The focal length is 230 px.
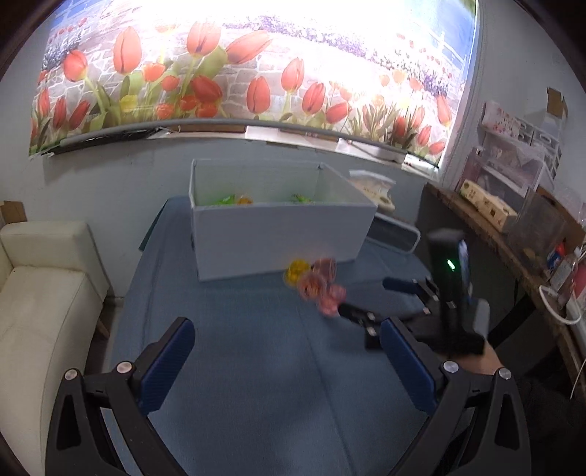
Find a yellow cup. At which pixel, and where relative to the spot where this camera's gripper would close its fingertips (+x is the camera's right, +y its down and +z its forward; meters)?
(296, 271), offset (0.011, -0.008, 0.207)

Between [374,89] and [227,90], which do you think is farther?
[374,89]

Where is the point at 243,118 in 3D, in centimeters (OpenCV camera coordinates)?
(-11.4, -33.4, 48.1)

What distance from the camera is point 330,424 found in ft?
0.62

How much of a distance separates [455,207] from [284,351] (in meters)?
0.70

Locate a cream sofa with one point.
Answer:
[44,293]

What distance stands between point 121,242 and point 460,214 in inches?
45.28

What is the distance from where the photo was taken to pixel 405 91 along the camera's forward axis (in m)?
0.50

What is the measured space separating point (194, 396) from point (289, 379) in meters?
0.11

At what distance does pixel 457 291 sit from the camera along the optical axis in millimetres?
149

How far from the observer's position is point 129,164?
487 millimetres

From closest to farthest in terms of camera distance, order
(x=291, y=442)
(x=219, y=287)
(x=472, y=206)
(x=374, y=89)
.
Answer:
(x=291, y=442)
(x=219, y=287)
(x=374, y=89)
(x=472, y=206)

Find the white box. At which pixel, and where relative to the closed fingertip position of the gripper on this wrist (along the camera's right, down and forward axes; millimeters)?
[278,234], offset (-15, -60, 178)

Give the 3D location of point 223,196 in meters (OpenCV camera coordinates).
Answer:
(-0.136, -0.119, 0.448)

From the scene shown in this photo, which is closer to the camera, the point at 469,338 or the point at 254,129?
the point at 469,338

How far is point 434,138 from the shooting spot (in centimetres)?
64.9

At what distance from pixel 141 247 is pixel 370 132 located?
31.44 inches

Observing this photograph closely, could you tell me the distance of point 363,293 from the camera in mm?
356

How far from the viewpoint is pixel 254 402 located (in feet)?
0.65

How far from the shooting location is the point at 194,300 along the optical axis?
0.930 feet
